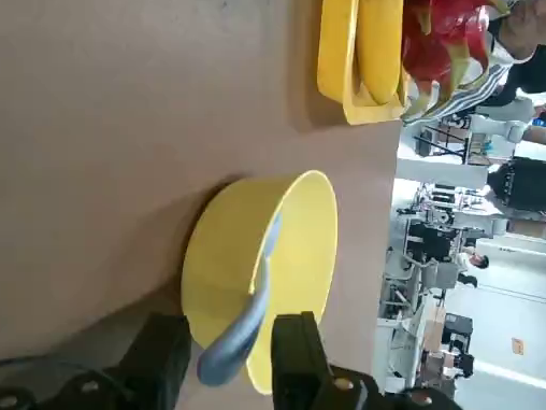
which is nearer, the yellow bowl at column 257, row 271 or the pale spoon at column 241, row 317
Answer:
The pale spoon is in front.
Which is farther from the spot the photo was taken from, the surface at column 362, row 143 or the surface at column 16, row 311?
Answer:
Looks like the surface at column 362, row 143.
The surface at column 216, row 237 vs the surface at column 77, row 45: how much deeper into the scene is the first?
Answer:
Estimated 60 mm.
